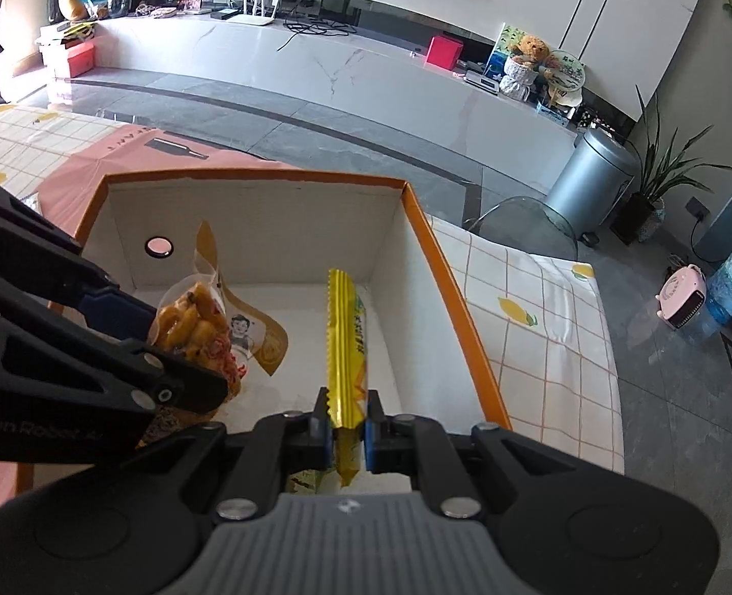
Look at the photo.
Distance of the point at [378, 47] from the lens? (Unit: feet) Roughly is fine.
4
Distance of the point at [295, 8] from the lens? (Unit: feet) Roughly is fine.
5
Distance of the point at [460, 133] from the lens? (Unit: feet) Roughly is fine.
5
